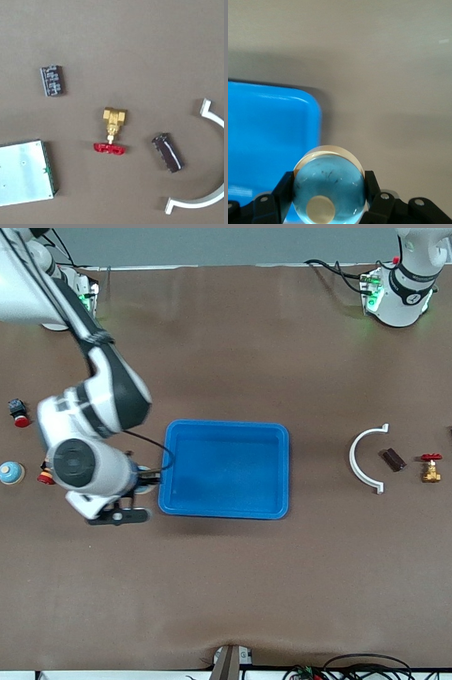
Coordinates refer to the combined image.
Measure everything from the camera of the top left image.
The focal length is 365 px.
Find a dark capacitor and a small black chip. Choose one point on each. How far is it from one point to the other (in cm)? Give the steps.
Dark capacitor: at (166, 153), depth ~ 58.4 cm
Small black chip: at (54, 80), depth ~ 57.8 cm
Difference across the image ~ 21.4 cm
Depth difference = 58.4 - 57.8 = 0.6 cm
Straight-line distance = sqrt(difference across the image**2 + depth difference**2) = sqrt(21.4**2 + 0.6**2) = 21.4 cm
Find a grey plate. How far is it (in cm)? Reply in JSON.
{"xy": [12, 174], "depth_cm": 59.7}
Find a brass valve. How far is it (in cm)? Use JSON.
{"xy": [112, 129], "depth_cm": 58.1}
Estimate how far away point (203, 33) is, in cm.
56.9
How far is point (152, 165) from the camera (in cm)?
61.5
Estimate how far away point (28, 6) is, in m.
0.580
